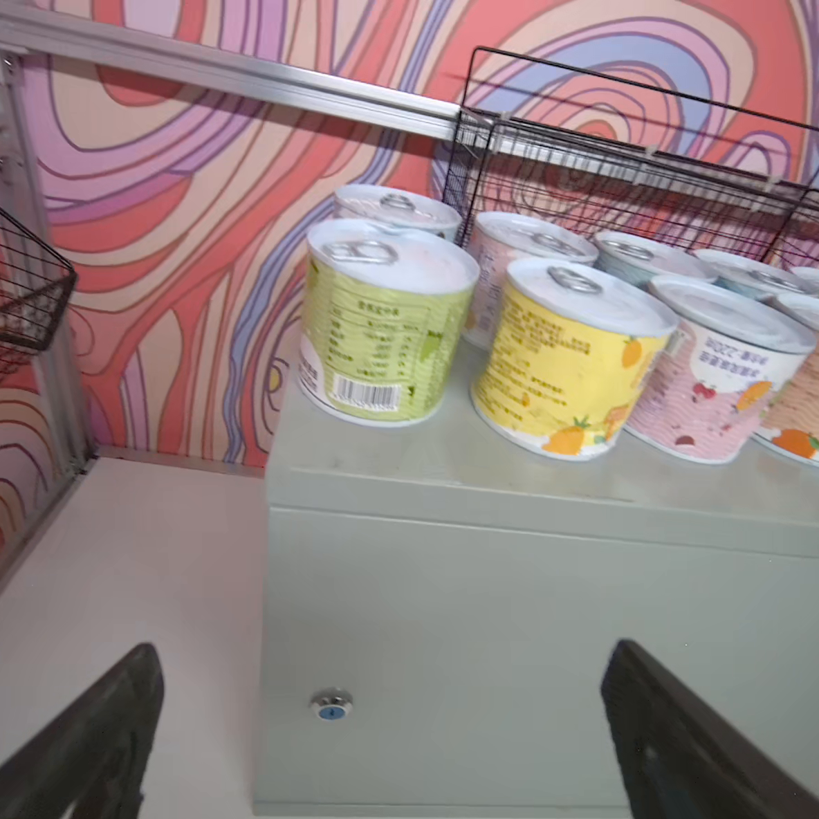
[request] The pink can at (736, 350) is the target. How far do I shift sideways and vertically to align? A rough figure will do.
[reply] 156 millimetres right and 18 millimetres up.
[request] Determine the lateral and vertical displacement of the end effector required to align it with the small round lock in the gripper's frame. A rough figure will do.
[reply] 29 millimetres left and 180 millimetres down.
